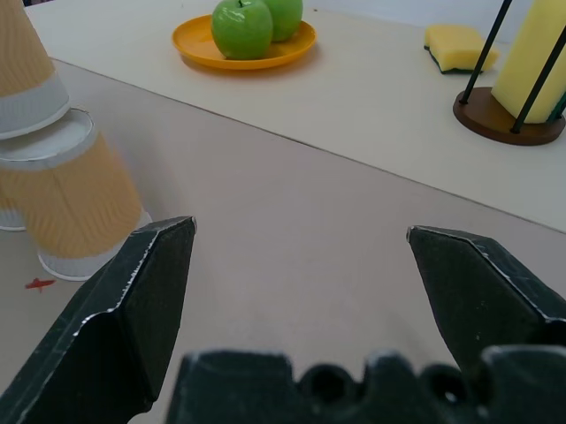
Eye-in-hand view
Determine whether point (x=304, y=309) or point (x=427, y=289) is closer to the camera. Reply in plain English.

It's point (x=427, y=289).

What's the length of the vector from point (x=427, y=289) to point (x=304, y=309) (cm)? Reply in plain English.

Around 11.4 centimeters.

How far into the scene is point (x=186, y=90), counting from the camera (cm)? Reply in plain English.

40.7 centimeters, roughly.

How much greater is the camera distance to point (x=306, y=139) than to point (x=215, y=213) (cm)? Reply in plain English.

It's 7.2 centimeters deeper.

